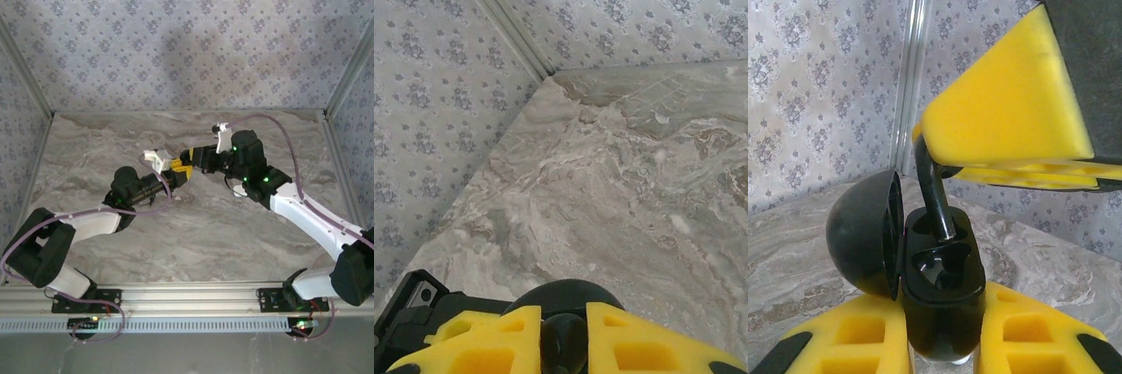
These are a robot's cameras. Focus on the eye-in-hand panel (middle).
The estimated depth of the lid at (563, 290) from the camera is 114 mm.
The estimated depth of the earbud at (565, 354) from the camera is 82 mm.
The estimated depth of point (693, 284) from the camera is 364 mm.
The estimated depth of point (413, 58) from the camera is 654 mm.
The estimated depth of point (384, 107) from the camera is 638 mm.
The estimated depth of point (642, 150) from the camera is 511 mm.
